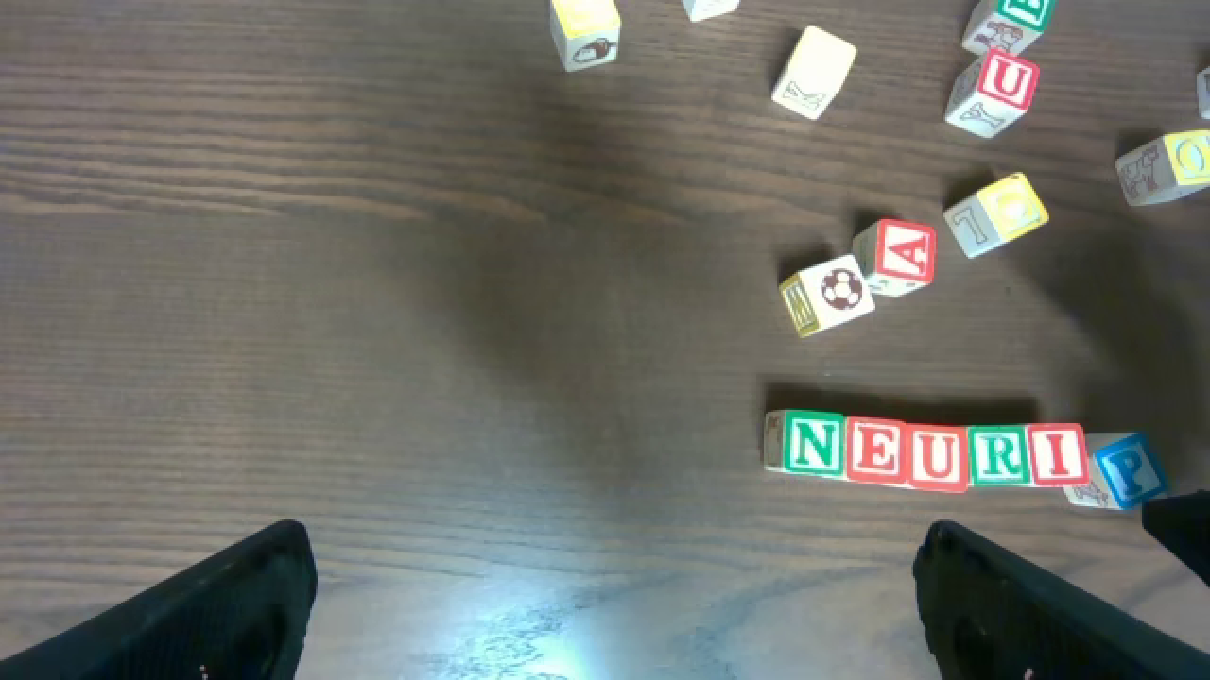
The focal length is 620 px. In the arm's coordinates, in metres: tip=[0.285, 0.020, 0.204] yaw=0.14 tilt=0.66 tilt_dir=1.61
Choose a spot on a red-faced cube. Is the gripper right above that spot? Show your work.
Red-faced cube: pixel (876, 465)
Spot straight below the gripper: (571, 493)
Gap right in the picture ≈ 0.141 m
Gap up in the picture ≈ 0.014 m
Picture right, in the arm's axes = (cos(yaw), sin(yaw)) = (cos(0.14), sin(0.14)) = (0.990, 0.140)
Picture up, in the arm's axes = (-sin(yaw), cos(yaw)) = (-0.140, 0.990)
Move = gap right * picture right + gap up * picture up = 0.141 * (0.990, 0.140) + 0.014 * (-0.140, 0.990) = (0.138, 0.034) m
Target = tip + move = (0.285, 0.020) + (0.138, 0.034) = (0.423, 0.054) m
Length of the move = sqrt(0.138^2 + 0.034^2) = 0.142 m
Lined up (within 0.02 m)? 0.142 >= 0.02, so no
